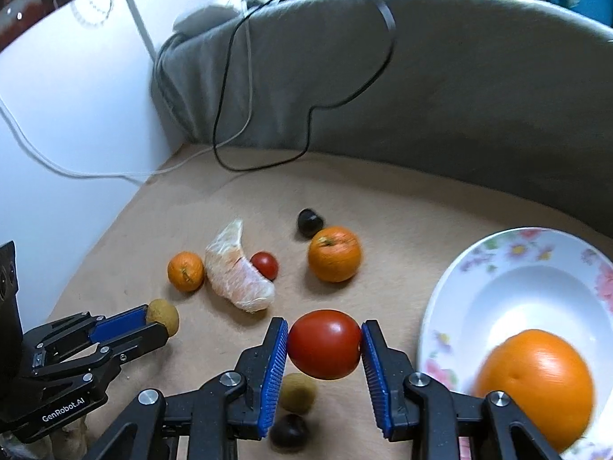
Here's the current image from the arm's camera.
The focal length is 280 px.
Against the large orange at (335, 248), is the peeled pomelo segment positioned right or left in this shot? Left
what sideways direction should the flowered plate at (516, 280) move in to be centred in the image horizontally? Left
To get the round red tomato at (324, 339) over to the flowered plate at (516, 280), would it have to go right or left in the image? Right
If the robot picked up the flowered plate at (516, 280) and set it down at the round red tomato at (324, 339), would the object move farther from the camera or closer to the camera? Closer
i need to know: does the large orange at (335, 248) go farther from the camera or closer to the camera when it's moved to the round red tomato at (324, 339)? Closer
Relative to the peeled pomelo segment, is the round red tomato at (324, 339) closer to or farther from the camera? Closer
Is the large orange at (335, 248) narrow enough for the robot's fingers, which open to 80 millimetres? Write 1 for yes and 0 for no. 1
